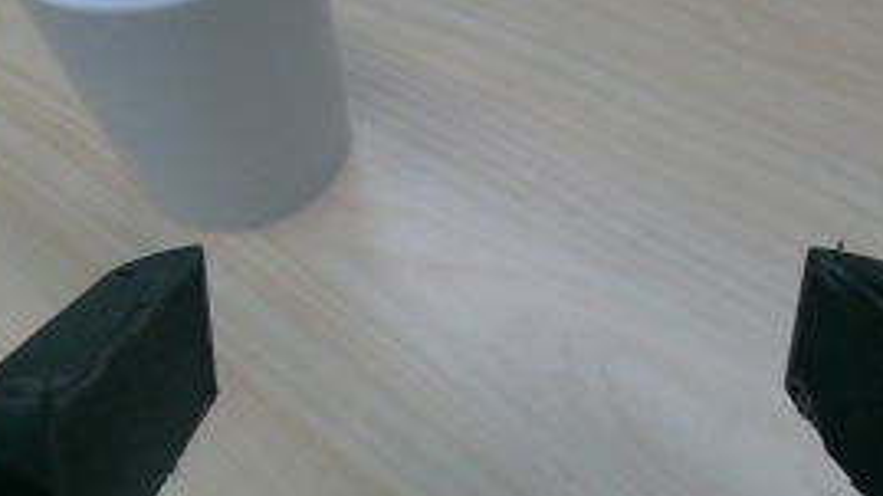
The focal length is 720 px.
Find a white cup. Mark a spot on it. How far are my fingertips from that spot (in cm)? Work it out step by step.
Where the fingertips would meet: pixel (495, 274), depth ~ 11.2 cm
White cup: pixel (201, 60), depth ~ 18.6 cm
Forward = object depth - fingertip depth = 18.6 - 11.2 = 7.4 cm
Right of the fingertips ~ -7.1 cm
Down from the fingertips ~ -5.1 cm
Straight-line distance = sqrt(forward**2 + right**2 + down**2) = sqrt(7.4**2 + (-7.1)**2 + (-5.1)**2) = 11.5 cm
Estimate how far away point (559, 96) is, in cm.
28.1
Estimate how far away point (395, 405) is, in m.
0.210
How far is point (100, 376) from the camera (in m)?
0.067
